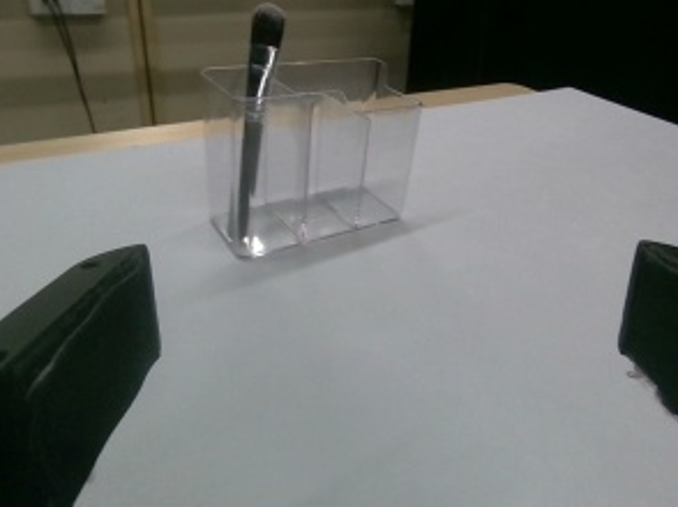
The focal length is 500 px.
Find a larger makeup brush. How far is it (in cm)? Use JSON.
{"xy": [268, 17], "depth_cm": 29.2}
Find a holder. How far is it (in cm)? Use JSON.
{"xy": [310, 144], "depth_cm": 28.4}
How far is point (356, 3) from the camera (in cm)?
175.1
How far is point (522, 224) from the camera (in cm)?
37.2
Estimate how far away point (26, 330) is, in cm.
6.4
